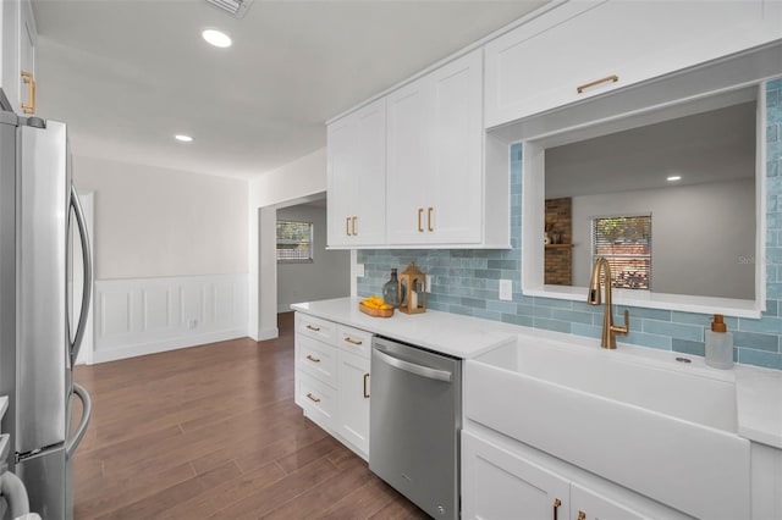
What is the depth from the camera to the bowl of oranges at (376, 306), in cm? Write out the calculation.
Edge pixels: (358, 302), (394, 313)
True size parallel to the image plane ≈ 24.2 cm
Size in the image = √((394 − 358)² + (313 − 302)²) = 38 px
Focal length ≈ 340 px
Depth = focal length × true size ÷ size in the image = 340 × 24.2 ÷ 38 = 216.5 cm
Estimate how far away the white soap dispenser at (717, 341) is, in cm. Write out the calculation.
Edge pixels: (719, 313), (720, 368)
True size parallel to the image plane ≈ 21.0 cm
Size in the image = √((720 − 719)² + (368 − 313)²) = 55 px
Depth = focal length × true size ÷ size in the image = 340 × 21.0 ÷ 55 = 129.8 cm
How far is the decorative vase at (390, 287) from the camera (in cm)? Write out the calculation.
Edge pixels: (393, 268), (394, 307)
True size parallel to the image plane ≈ 28.4 cm
Size in the image = √((394 − 393)² + (307 − 268)²) = 39 px
Depth = focal length × true size ÷ size in the image = 340 × 28.4 ÷ 39 = 247.6 cm
